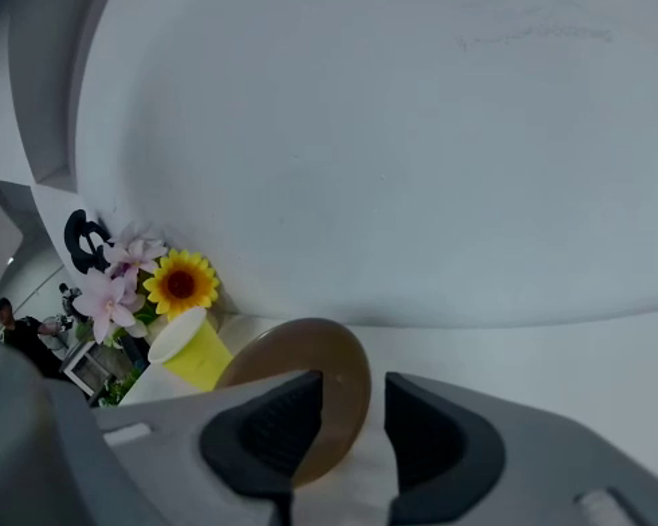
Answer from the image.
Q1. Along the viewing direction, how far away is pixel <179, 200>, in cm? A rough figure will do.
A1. 22 cm

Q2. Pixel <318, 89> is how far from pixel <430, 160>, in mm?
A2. 77 mm

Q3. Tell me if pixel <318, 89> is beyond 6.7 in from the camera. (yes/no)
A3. no

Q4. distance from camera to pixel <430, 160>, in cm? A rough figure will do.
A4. 10 cm

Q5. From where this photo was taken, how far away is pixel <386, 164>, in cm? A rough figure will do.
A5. 11 cm

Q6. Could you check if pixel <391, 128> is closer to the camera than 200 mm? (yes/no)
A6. yes

